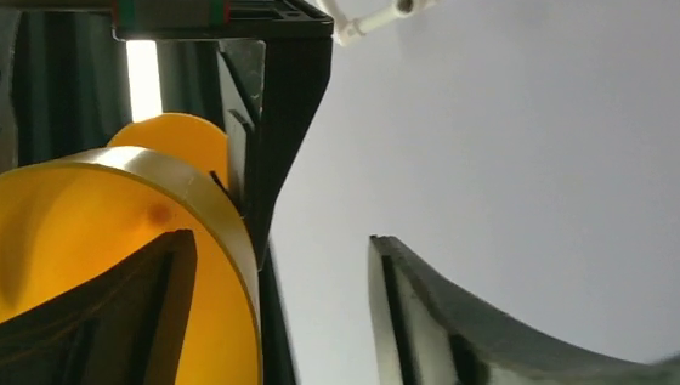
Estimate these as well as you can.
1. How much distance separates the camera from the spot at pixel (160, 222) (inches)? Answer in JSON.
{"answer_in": 6.7}
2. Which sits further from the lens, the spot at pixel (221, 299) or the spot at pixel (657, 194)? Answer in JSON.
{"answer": "spot at pixel (657, 194)"}
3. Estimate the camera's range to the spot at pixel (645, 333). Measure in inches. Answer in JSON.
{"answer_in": 27.5}
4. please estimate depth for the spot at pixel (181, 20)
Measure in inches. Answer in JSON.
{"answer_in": 5.2}
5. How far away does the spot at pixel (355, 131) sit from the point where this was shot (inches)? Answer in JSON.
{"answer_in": 38.8}
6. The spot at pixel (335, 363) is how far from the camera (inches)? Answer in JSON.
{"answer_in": 40.7}
